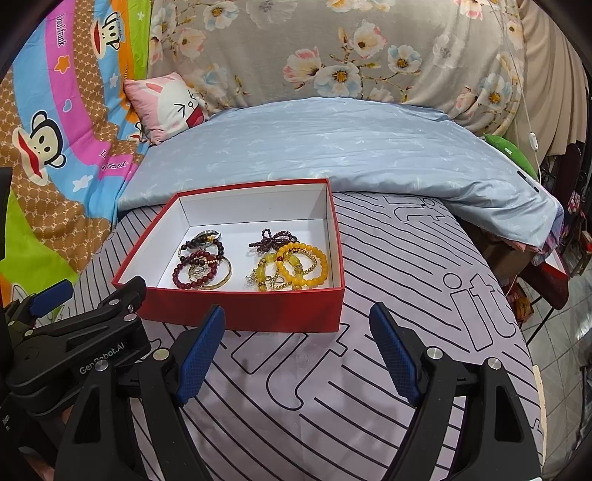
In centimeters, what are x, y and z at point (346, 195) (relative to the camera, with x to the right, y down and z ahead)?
(8.4, -9.1, 37.8)

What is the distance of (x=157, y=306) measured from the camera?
19.1 cm

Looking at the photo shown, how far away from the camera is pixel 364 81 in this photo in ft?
2.742

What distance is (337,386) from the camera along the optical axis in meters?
0.164

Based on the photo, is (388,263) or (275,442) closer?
(275,442)

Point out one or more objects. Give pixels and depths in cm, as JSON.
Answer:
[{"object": "folded pale blue quilt", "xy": [333, 148], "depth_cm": 47.4}]

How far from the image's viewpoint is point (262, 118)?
0.780 metres

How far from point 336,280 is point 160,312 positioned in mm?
182

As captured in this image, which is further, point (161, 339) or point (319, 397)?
point (161, 339)

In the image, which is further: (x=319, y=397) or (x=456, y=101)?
(x=456, y=101)

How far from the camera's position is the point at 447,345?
0.172 meters

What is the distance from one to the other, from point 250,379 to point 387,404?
120 millimetres

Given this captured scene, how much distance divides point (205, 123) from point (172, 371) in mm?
1065

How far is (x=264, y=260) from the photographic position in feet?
0.874

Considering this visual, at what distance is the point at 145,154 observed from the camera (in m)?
0.630

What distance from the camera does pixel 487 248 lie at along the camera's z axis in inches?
15.58

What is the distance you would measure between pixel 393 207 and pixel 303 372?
28.4 centimetres

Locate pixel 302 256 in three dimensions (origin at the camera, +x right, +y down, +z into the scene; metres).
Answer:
(0.007, 0.010, 0.278)
